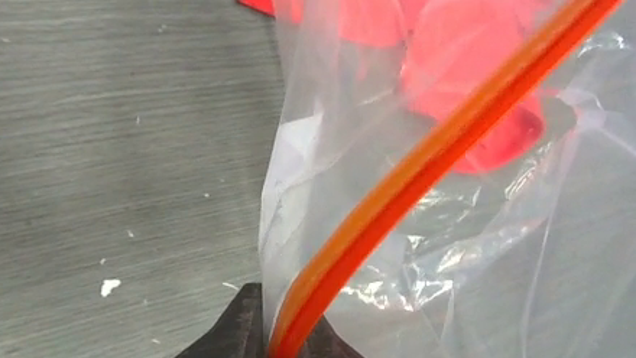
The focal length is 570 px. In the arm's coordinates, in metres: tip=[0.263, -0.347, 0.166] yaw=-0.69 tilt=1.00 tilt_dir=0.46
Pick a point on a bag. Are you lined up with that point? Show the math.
Bag: pixel (497, 290)
Where the gripper would land, going straight down: (112, 265)
Error right in the picture ≈ 0.276 m
Error up in the picture ≈ -0.025 m
Picture right, in the arm's axes = (cos(yaw), sin(yaw)) = (cos(-0.69), sin(-0.69)) = (0.771, -0.637)
Picture up, in the arm's axes = (-sin(yaw), cos(yaw)) = (0.637, 0.771)
Move = error right × picture right + error up × picture up = 0.276 × (0.771, -0.637) + (-0.025) × (0.637, 0.771) = (0.197, -0.195) m
New position = tip + move = (0.263, -0.347) + (0.197, -0.195) = (0.460, -0.542) m
Length of the move = √(0.197² + (-0.195)²) = 0.277 m
Lined up (within 0.02 m)? 0.277 ≥ 0.02, so no
